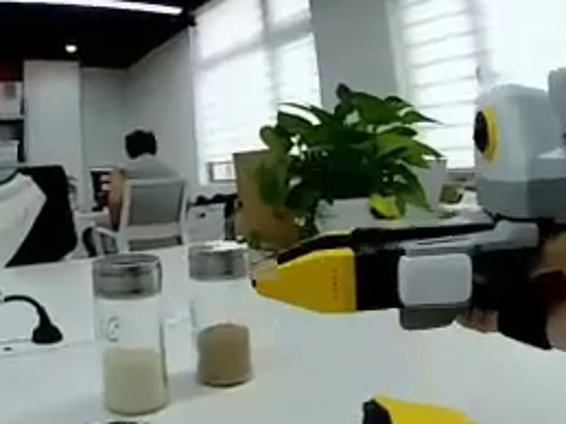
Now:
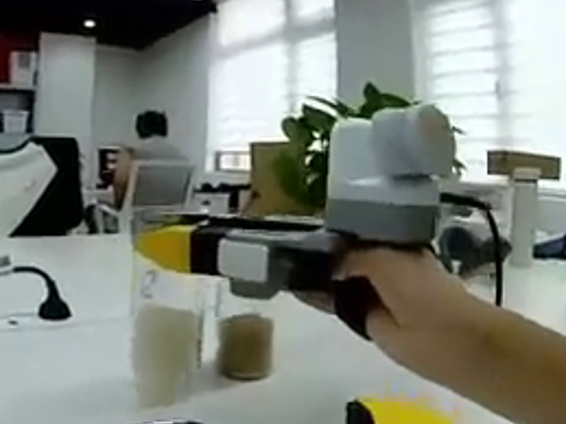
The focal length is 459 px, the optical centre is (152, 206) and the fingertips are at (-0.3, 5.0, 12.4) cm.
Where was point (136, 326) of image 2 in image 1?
[113, 344]
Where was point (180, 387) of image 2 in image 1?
[160, 397]
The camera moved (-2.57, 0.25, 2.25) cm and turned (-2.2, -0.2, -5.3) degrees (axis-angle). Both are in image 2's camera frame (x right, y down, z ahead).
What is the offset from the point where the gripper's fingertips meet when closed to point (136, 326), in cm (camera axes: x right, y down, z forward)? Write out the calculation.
Match in image 1: (113, 344)
Lens distortion: small
Without the rotation = (113, 344) rotated by (2.2, 0.2, 5.3) degrees = (103, 321)
Shift in x = 103 - 136 = -33 px
Pixels from centre = 103 - 152 = -49 px
Depth = (focal length * move right - pixels from centre * move ahead) / shift = (459 * (-2.57) - (-49) * 2.25) / (-33) = (-1179.63 - (-110.25)) / (-33) = -1069.38 / (-33) = 32.4 cm
Right of the camera ≈ -1.2 cm
Down from the camera ≈ 8.7 cm
From the fingertips = (right, down, depth) - fingertips = (-1.2, 8.7, 32.4) - (-0.3, 5.0, 12.4) = (-0.9, 3.7, 20.0) cm
Between the fingers? no
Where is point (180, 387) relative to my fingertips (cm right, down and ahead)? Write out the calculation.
Match in image 1: (160, 397)
Lens distortion: too large to triangulate
Estimated depth ≈ 31.6 cm
Right of the camera ≈ 2.0 cm
Down from the camera ≈ 13.3 cm
From the fingertips = (right, down, depth) - fingertips = (2.0, 13.3, 31.6) - (-0.3, 5.0, 12.4) = (2.3, 8.3, 19.2) cm
Between the fingers? no
